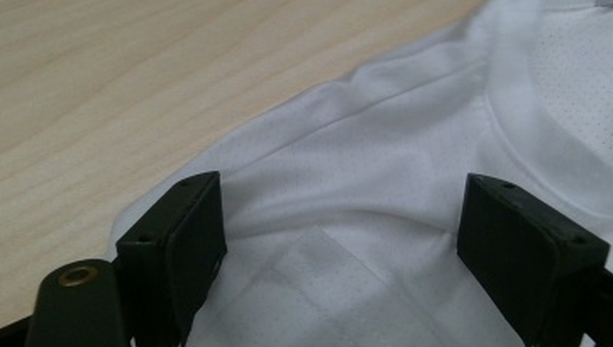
Q1. Order pixel 566,180 and pixel 434,55 by distance to the camera: which is closest? Tell me briefly.
A1. The nearer one is pixel 566,180.

Q2. How long would a straight line from pixel 534,137 to pixel 305,205 be? Tell me briefly.
A2. approx 7.0 cm

Q3. How far from the camera would you say pixel 109,190 is? Tell me briefly.
A3. 11.3 cm or so.

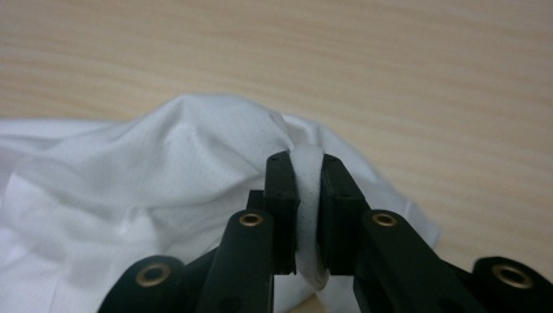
Q4. Order pixel 429,94 and pixel 380,238 by distance to the camera: which is closest? Tell me briefly.
A4. The nearer one is pixel 380,238.

Q5. How long would a straight line from pixel 80,131 to pixel 455,93 be? Tell me briefly.
A5. approx 22.7 cm

Q6. How far from the camera would you say pixel 455,93 is? Tell me briefly.
A6. 17.2 cm or so.

